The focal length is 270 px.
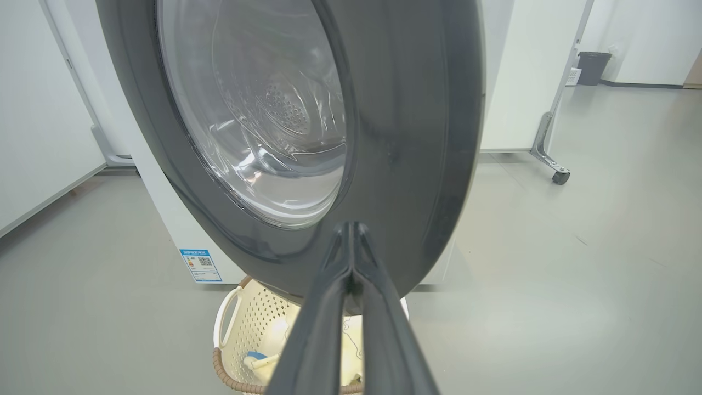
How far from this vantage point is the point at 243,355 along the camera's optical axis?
45.3 centimetres

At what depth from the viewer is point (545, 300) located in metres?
0.60

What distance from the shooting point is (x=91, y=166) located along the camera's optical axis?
41.80 inches

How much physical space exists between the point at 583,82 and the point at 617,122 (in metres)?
1.43

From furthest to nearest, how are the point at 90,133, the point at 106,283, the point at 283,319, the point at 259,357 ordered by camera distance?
the point at 90,133
the point at 106,283
the point at 283,319
the point at 259,357

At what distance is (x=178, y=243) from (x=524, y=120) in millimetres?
1252

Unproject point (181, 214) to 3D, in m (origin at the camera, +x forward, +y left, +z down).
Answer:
(0.515, 0.320, 0.046)

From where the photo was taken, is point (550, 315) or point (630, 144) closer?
point (550, 315)

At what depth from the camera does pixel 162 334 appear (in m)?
0.55

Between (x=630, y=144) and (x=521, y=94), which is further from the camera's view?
(x=630, y=144)

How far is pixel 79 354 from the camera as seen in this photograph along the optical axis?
20.24 inches

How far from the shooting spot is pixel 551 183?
1.04 m

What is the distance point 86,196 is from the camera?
1059mm

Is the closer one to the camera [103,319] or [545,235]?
[103,319]

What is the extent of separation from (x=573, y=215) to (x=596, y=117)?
1.38m

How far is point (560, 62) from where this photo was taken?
96.8 centimetres

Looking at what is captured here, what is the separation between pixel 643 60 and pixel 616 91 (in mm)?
539

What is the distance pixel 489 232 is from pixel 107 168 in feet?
5.14

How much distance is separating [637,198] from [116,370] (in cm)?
158.1

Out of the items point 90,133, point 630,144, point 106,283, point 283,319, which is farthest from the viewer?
point 630,144

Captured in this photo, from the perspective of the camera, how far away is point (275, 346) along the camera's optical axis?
50.9cm

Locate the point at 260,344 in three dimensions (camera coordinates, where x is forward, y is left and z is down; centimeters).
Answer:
(50.5, 16.7, 29.1)

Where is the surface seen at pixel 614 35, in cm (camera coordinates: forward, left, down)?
(261.3, -273.9, -160.1)
